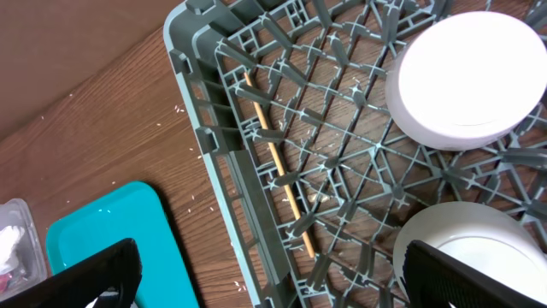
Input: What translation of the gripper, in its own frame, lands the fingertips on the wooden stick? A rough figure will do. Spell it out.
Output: one inch to the left, zero inches up and eleven inches forward
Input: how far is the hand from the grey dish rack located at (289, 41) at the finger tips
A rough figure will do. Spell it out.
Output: twelve inches
